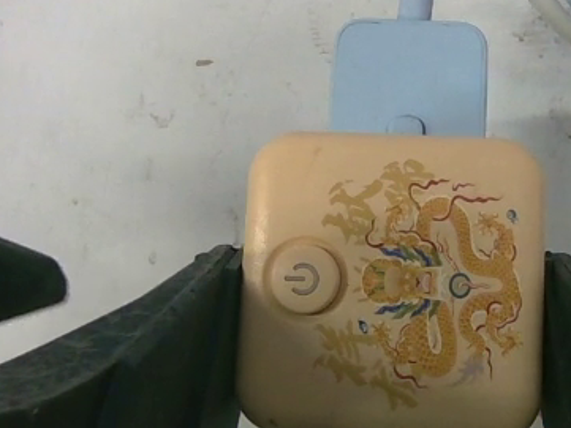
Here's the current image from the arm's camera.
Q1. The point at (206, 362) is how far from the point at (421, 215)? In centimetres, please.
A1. 4cm

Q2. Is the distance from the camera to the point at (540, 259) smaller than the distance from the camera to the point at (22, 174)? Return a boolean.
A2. true

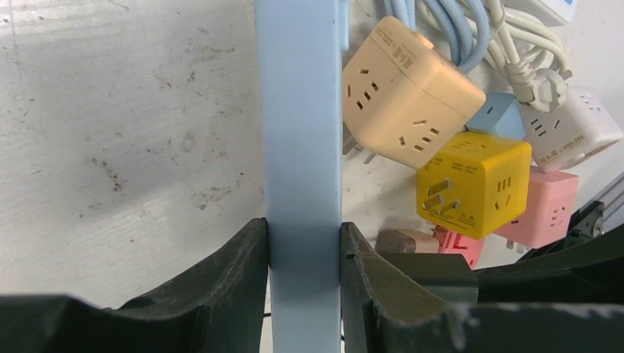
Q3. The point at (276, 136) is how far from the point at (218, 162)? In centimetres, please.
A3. 9cm

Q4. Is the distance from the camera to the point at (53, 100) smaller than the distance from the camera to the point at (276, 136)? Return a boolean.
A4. false

